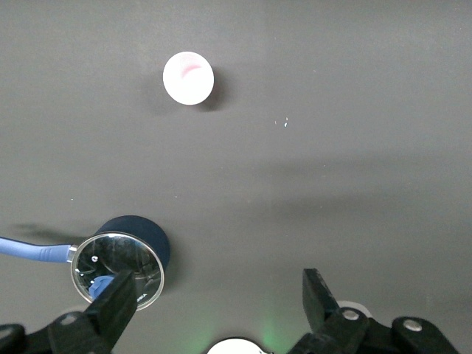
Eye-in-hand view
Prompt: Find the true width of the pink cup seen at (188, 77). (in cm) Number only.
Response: 7.7

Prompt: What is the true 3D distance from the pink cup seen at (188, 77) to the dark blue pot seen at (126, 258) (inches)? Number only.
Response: 13.6

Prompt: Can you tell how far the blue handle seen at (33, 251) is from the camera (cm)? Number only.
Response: 50.3

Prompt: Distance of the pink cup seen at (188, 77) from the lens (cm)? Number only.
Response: 47.0

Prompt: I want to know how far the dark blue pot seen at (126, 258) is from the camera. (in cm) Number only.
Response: 53.3

